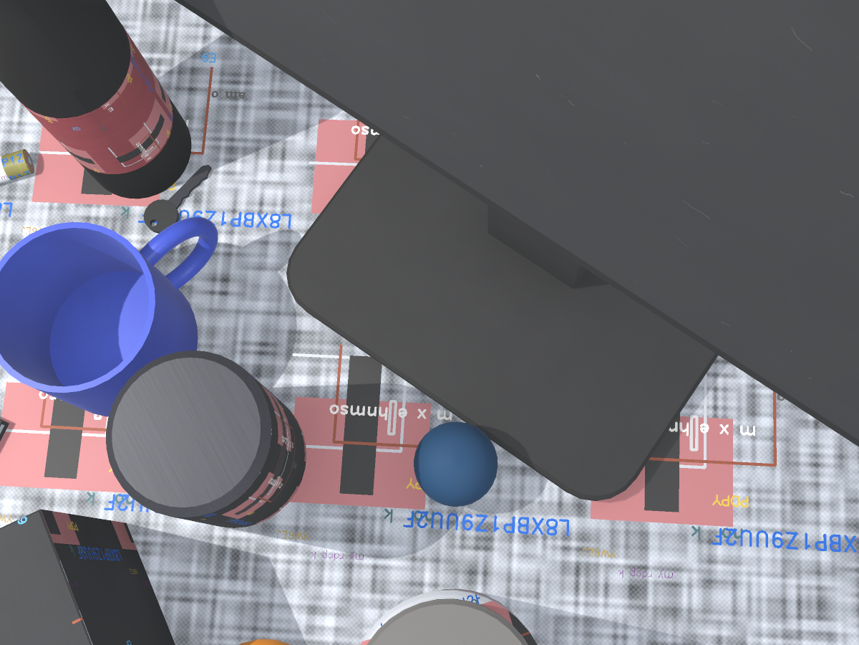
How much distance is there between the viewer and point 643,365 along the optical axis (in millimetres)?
600

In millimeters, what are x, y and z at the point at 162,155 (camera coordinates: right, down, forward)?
(-143, -89, 610)

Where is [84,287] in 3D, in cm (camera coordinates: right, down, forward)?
(-19.0, -1.9, 62.9)

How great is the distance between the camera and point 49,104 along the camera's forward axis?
517 mm

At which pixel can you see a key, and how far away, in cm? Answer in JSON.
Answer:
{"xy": [170, 207], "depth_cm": 63.8}

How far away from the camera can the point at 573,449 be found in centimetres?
59.2

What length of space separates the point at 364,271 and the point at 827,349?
0.269 metres

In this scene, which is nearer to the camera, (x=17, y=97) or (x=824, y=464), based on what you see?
(x=17, y=97)

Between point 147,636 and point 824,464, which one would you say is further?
point 824,464

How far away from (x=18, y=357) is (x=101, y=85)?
5.70 inches

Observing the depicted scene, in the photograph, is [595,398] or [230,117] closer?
[595,398]

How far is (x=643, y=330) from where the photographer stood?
1.980ft

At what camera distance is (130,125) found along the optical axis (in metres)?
0.564

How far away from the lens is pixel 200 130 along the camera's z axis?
65.1 centimetres

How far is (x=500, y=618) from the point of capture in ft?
1.529

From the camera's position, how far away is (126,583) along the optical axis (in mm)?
556

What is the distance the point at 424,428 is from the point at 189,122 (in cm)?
22.2

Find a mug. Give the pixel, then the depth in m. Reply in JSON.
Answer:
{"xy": [95, 307], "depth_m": 0.627}

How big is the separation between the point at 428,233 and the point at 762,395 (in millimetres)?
197
